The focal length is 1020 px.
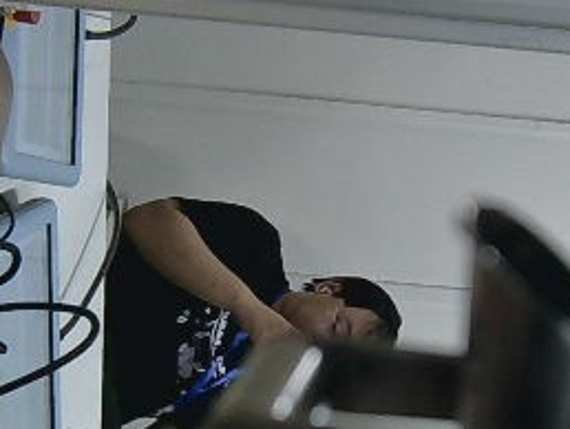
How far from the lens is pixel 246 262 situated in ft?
6.537

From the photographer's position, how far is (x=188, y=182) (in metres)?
2.511

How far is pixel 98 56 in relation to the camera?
1194 mm

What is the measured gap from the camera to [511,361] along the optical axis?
0.165 meters

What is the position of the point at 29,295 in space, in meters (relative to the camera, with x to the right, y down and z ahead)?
(-0.216, 0.070, 0.889)

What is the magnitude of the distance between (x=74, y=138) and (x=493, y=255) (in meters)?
0.839

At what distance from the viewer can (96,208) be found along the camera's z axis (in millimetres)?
1224

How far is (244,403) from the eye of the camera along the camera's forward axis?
0.629ft

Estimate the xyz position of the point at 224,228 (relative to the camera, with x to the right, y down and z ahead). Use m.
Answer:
(-0.115, 0.029, 1.975)

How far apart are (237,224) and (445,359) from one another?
178.4 centimetres

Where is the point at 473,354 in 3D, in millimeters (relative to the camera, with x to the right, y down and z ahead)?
(33, 24, 173)

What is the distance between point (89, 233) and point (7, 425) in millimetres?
387

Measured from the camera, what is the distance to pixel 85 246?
3.876ft

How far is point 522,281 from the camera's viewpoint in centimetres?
16.5

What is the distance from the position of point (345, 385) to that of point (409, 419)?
16 mm

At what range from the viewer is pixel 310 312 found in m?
2.080
